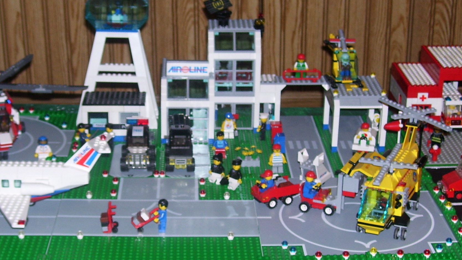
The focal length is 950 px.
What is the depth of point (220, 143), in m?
1.392
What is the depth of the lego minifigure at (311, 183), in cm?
124.1
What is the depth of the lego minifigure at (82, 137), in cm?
141.6
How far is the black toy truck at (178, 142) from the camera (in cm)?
137.8
